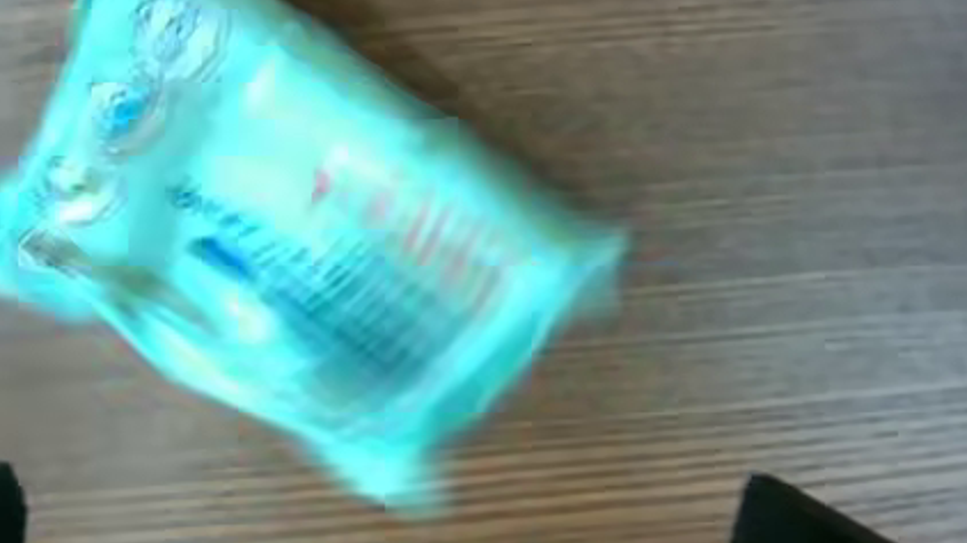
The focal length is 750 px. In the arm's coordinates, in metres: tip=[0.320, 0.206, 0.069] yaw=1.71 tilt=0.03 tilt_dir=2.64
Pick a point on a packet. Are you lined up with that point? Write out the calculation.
Packet: pixel (280, 262)
Going straight down, the gripper lands at: (373, 315)
Offset right in the picture ≈ -0.018 m
Offset up in the picture ≈ 0.012 m
Picture right, in the arm's axes = (cos(yaw), sin(yaw)) = (cos(1.71), sin(1.71)) = (-0.139, 0.990)
Picture up, in the arm's axes = (-sin(yaw), cos(yaw)) = (-0.990, -0.139)
Move = offset right * picture right + offset up * picture up = -0.018 * (-0.139, 0.990) + 0.012 * (-0.990, -0.139) = (-0.009, -0.019) m
Target = tip + move = (0.320, 0.206) + (-0.009, -0.019) = (0.311, 0.187) m
Length of the move = sqrt((-0.009)^2 + (-0.019)^2) = 0.021 m
Lined up (within 0.02 m)? 0.021 >= 0.02, so no
